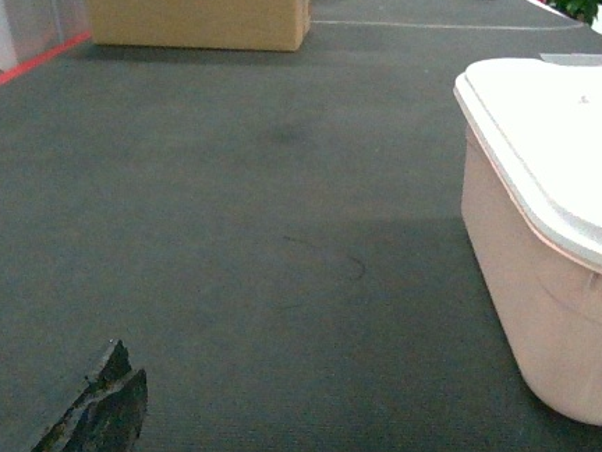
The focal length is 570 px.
Q: I'm trying to figure out if point (368, 371) or the box at (563, 293) is closer to the camera. Which? Answer in a sentence.
A: The nearer to the camera, of point (368, 371) and the box at (563, 293), is the box at (563, 293).
Q: Measured from the camera, is point (528, 303) farther than point (121, 236)? Return a boolean.
A: false
Q: Along the viewing direction, how far away is point (266, 85)? Answer in a sentence.
A: The depth of point (266, 85) is 39.6 inches.
Q: Camera-wise, point (43, 302) or point (399, 212), which is closer? Answer in a sentence.
A: Between point (399, 212) and point (43, 302), the nearer to the camera turns out to be point (43, 302).
Q: depth of point (350, 133)
Answer in a sentence.
A: Point (350, 133) appears at a camera distance of 31.4 inches.
Q: How far apart, point to point, are the box at (563, 293) and point (266, 85)? Answer in a sentence.
A: The 3D distance between the box at (563, 293) and point (266, 85) comes to 31.1 inches.
